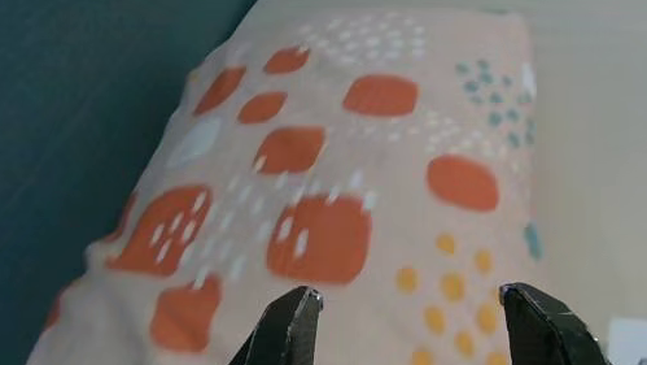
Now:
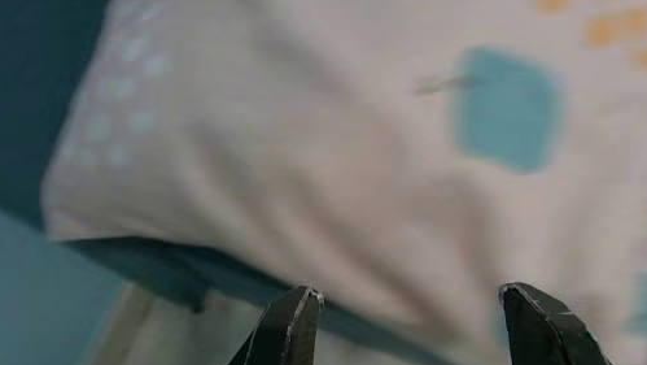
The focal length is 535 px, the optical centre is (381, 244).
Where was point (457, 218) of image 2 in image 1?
out of view
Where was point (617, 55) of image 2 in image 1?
out of view
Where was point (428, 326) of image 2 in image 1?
out of view
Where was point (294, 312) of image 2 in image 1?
on the gripper
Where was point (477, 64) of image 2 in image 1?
out of view
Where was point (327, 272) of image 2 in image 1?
out of view
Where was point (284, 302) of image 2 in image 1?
on the gripper
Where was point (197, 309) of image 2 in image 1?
out of view
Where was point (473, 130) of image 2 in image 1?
out of view
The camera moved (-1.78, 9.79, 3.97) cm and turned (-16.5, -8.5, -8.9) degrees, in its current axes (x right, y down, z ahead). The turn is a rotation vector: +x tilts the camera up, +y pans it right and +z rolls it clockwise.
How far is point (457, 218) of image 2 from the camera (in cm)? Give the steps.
In image 1: out of view, so can't triangulate
Depth by eye ≈ 23.7 cm
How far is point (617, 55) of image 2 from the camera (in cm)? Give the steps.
In image 1: out of view, so can't triangulate
Depth by eye ≈ 24.2 cm
